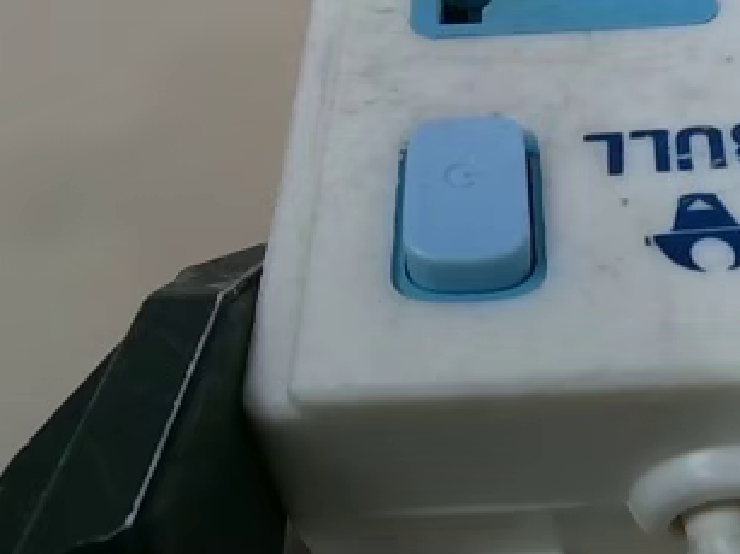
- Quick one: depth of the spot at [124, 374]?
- Looks like 0.070 m.
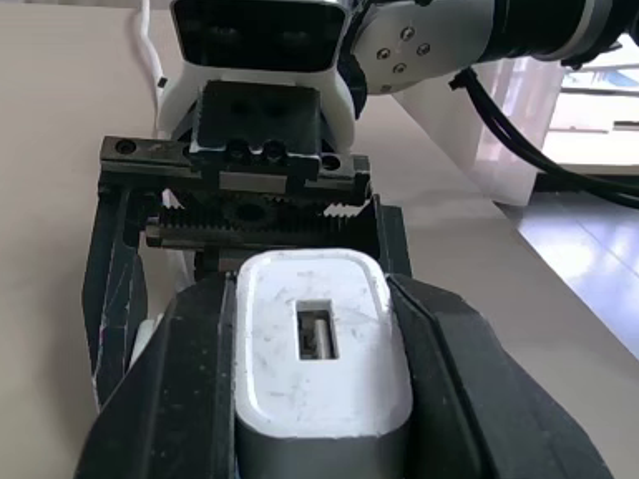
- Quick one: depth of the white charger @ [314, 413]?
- Looks like 0.077 m.
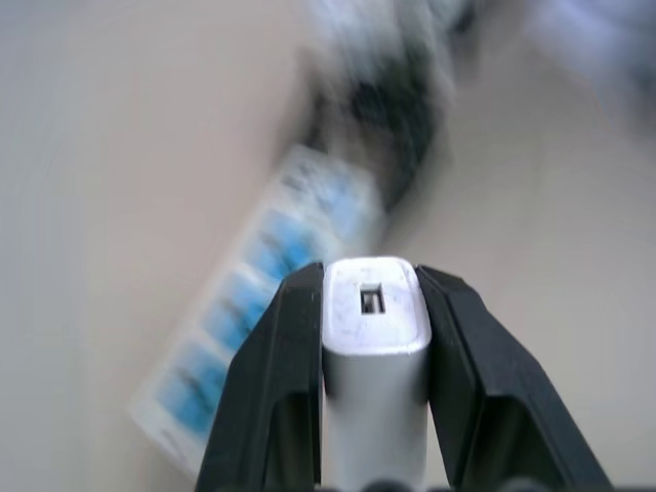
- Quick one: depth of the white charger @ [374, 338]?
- Looks like 0.077 m.
